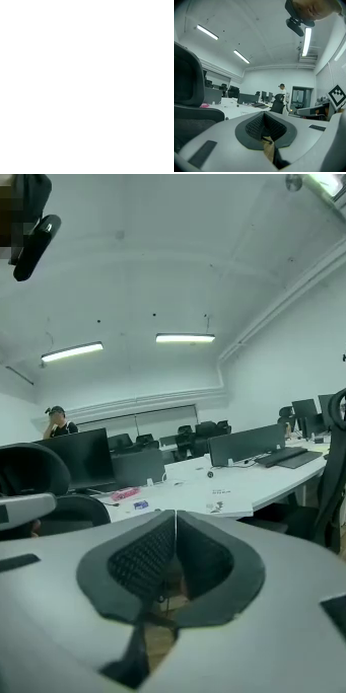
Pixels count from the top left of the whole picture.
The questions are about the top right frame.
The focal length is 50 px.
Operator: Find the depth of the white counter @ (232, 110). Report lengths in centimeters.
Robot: 68 cm or so.
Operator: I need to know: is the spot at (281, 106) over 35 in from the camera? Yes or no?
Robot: No.
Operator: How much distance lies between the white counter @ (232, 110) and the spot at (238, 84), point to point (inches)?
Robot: It comes to 159 in.
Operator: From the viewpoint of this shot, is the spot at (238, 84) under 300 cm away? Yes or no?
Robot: No.
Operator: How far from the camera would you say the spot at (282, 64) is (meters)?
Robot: Around 2.60 m.
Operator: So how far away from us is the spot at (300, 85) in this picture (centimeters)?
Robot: Around 225 cm.
